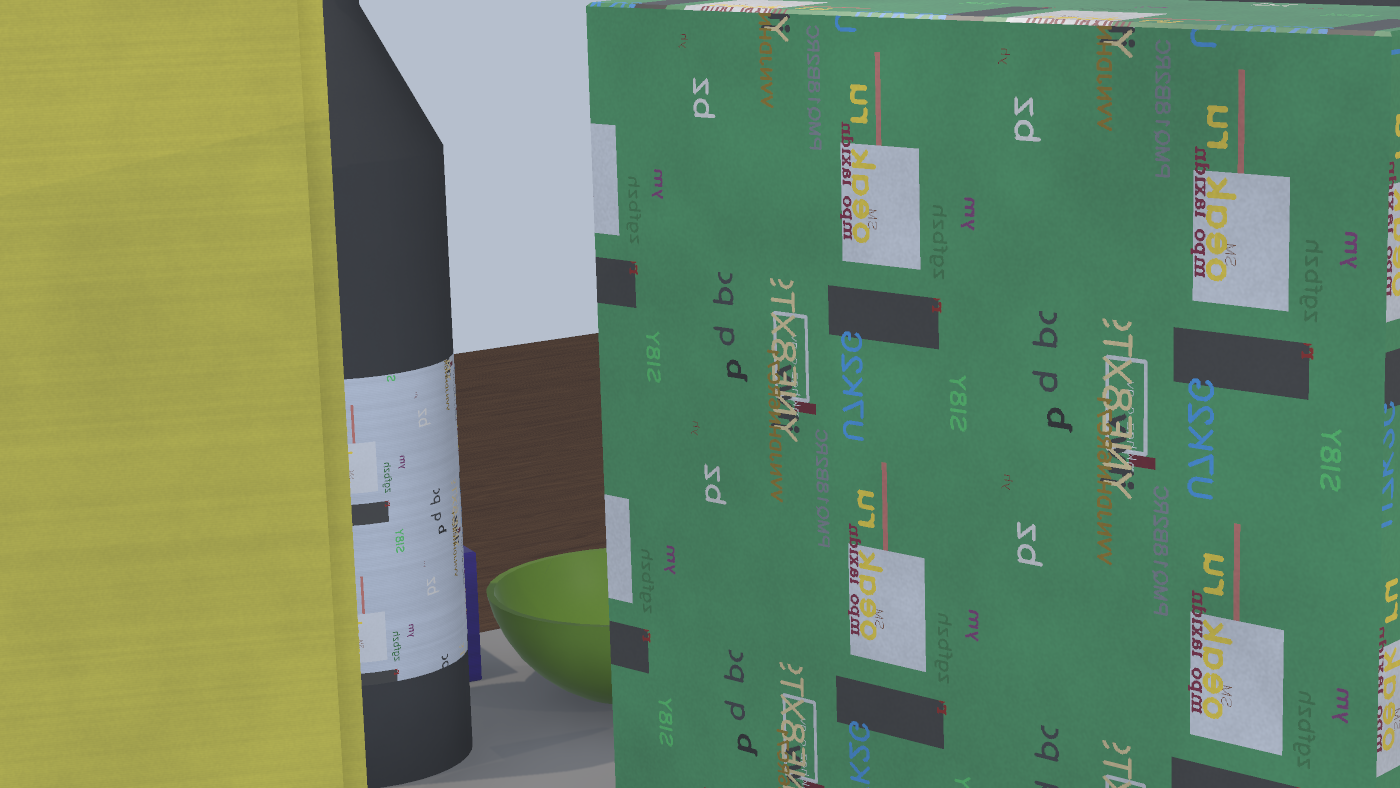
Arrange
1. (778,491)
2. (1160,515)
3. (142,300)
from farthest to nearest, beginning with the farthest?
(142,300) > (778,491) > (1160,515)

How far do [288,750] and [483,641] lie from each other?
52.8 cm

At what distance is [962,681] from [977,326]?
0.240ft

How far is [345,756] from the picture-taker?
69.9 cm

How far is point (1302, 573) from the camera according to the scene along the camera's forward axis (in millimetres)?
505

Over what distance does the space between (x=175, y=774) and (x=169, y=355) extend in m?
0.104

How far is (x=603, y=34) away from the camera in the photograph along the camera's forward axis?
0.600 metres

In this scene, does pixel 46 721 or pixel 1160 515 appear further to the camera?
pixel 46 721

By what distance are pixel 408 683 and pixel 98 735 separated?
14.18 inches

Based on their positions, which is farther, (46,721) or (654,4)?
(46,721)

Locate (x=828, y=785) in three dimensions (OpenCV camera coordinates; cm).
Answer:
(2.7, 8.3, 59.4)

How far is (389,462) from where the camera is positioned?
1020mm

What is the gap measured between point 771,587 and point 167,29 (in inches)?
7.70

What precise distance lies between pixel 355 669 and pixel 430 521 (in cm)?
34.3

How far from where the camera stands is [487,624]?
12.847 feet

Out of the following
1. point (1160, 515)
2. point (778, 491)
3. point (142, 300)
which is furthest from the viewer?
point (142, 300)

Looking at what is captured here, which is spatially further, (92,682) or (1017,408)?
(92,682)

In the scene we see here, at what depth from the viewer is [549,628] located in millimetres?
1091

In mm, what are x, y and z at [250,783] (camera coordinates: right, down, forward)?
(-111, 96, 692)

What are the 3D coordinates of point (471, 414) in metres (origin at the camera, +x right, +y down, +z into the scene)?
(-0.428, 0.038, 5.269)

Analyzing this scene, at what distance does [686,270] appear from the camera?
0.596 m

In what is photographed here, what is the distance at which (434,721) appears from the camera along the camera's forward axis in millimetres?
1050

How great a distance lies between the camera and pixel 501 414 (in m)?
5.261
